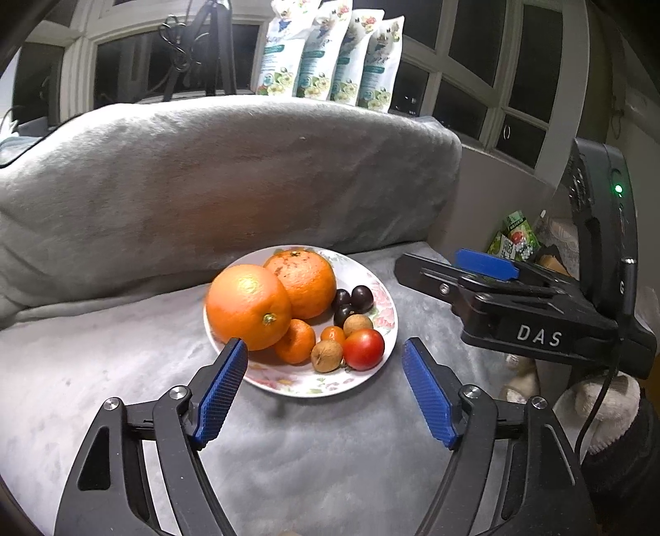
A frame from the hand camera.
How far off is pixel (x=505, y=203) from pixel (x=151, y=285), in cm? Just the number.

74.5

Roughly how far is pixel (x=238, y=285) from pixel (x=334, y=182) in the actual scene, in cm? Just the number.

17.0

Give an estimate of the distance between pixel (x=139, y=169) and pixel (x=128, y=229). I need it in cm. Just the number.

5.7

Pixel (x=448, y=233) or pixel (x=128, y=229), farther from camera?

pixel (x=448, y=233)

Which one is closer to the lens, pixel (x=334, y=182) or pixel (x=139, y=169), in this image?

pixel (x=139, y=169)

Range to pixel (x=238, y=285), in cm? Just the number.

16.2

